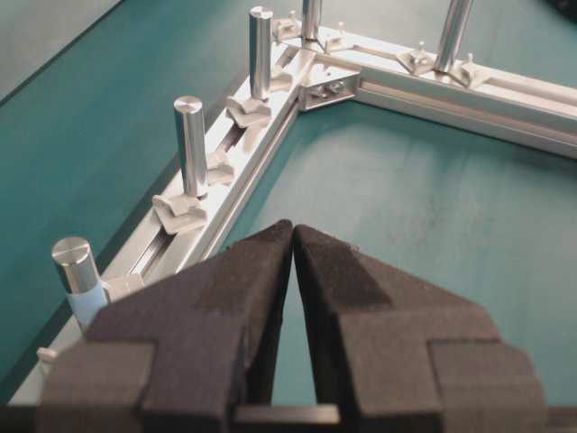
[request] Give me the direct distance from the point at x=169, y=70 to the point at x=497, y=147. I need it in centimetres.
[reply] 21.7 centimetres.
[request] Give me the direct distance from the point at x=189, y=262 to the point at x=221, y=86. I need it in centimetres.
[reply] 16.4 centimetres.
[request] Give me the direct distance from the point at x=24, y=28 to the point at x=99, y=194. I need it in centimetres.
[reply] 14.3 centimetres.
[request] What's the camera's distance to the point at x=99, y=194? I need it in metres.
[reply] 0.306 metres.
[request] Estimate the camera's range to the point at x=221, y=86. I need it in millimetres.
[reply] 376 millimetres.
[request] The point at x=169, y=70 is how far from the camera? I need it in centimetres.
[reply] 38.4 centimetres.
